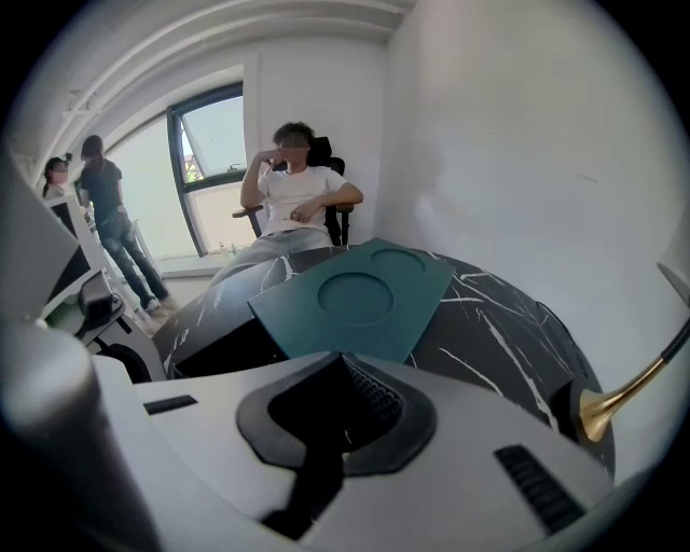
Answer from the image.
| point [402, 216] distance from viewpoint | 905 mm. |
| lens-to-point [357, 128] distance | 956 mm. |
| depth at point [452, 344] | 188 mm. |
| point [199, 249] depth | 1523 mm. |
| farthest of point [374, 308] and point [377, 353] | Point [374, 308]. |
